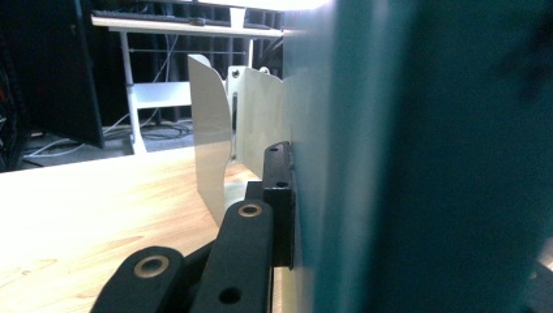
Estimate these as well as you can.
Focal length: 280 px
### If I'm looking through this camera, how far away is point <44, 273>? [feet] Tell me briefly.
It's 0.8 feet away.

### At what distance from the camera does point <65, 191> appear? [feet] Tell me briefly.
1.1 feet from the camera.

### Find the real distance, not the image one, between point <162, 232> and point <44, 273>. [feet] Tell me briefly.
About 0.3 feet, straight-line.

### What's the distance from my viewpoint to point <98, 142>? [feet] Tell me briefly.
The depth is 4.9 feet.

### Which one is less deep in the scene, point <191, 16> or point <162, 232>? Tell me briefly.
Point <162, 232>, I think.

